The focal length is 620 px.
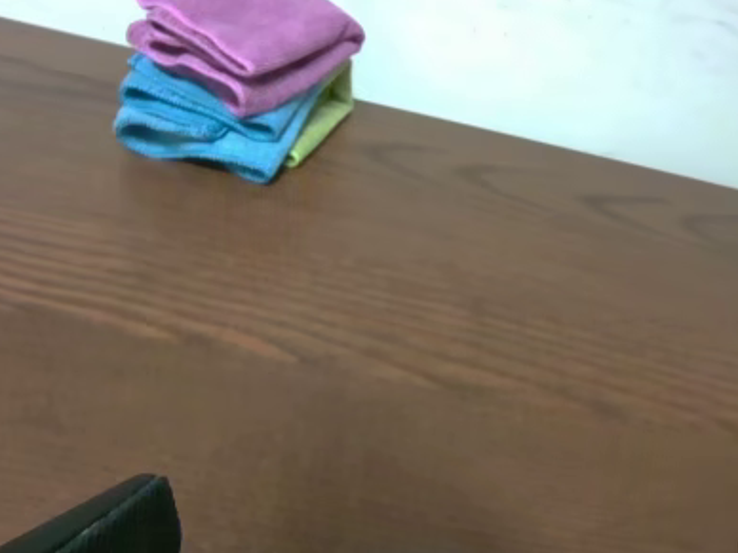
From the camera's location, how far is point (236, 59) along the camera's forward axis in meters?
0.416

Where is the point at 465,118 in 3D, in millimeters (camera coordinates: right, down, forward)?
(98, -159, 620)

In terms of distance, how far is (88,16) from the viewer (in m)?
0.617

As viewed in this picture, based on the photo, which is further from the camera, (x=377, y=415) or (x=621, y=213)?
(x=621, y=213)

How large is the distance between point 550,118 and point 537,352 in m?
0.333

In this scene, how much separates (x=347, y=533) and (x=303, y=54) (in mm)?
330

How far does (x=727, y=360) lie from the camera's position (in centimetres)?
37.8

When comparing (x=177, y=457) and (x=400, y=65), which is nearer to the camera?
(x=177, y=457)

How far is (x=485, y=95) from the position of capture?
0.604 metres

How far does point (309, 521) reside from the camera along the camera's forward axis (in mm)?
258

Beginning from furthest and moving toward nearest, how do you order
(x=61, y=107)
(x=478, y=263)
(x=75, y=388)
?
1. (x=61, y=107)
2. (x=478, y=263)
3. (x=75, y=388)

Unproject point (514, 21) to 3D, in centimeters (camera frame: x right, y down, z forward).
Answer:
(13.6, -23.7, 56.6)

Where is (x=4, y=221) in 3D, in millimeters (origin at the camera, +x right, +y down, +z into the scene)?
(-206, -31, 385)

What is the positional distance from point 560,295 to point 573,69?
0.283 meters

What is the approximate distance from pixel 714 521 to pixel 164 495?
0.929 ft

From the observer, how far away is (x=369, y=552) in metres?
0.250

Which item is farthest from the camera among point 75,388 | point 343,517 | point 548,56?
point 548,56

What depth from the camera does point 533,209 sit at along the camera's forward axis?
0.494 metres

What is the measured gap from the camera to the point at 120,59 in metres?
0.587

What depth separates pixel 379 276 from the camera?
0.395m

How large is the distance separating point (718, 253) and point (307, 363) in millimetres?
368

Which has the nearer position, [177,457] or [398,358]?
[177,457]

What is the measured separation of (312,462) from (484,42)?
44.7cm
